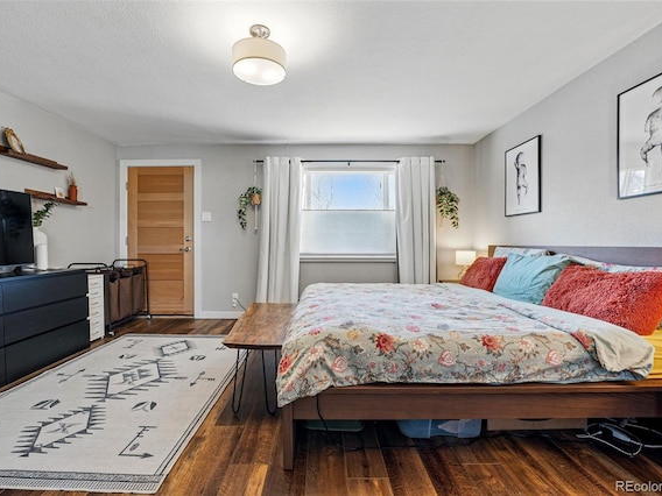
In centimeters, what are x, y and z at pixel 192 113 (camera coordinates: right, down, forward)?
(-141, -137, 327)

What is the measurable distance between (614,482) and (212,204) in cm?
433

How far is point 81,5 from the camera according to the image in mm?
1763

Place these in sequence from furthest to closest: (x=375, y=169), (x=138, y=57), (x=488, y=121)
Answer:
(x=375, y=169) > (x=488, y=121) > (x=138, y=57)

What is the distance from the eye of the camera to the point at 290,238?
13.9 ft

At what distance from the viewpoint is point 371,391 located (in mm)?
1542

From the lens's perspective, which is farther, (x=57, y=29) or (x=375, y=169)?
(x=375, y=169)

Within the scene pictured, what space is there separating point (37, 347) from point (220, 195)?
2.50 meters

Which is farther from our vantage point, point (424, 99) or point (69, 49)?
point (424, 99)

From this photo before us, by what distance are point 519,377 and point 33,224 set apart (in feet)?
13.1

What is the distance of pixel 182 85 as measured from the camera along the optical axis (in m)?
2.69

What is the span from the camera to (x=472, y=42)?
2160 mm

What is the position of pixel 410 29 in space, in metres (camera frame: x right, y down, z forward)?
(0.48, -1.33, 2.02)

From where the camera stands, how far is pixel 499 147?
379cm

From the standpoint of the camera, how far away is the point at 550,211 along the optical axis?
2.93 m

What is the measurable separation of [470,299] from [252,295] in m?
2.84

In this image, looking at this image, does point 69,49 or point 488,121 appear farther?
point 488,121

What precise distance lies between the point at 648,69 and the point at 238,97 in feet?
9.51

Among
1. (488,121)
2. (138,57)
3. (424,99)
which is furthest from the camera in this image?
(488,121)

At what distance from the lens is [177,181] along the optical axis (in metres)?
4.32

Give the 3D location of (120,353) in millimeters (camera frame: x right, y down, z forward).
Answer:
(-1944, 971, 2944)

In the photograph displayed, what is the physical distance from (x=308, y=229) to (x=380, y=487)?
329 cm

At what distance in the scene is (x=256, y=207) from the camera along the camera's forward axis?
434 centimetres
